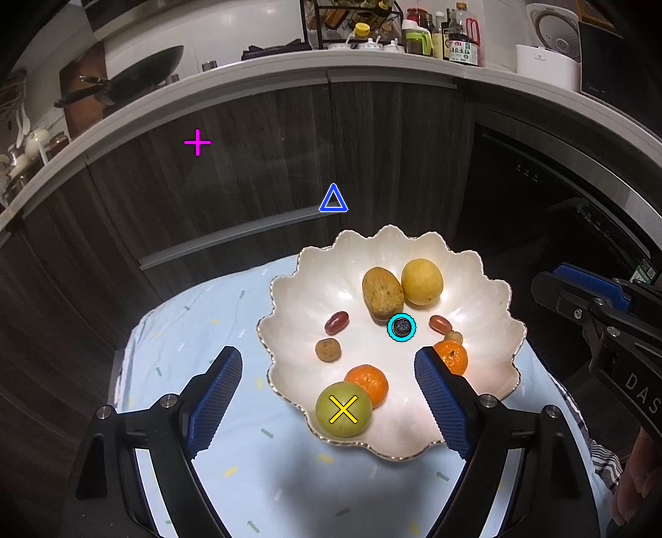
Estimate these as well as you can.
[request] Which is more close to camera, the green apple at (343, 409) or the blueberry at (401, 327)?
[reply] the green apple
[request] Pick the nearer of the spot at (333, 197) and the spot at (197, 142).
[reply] the spot at (197, 142)
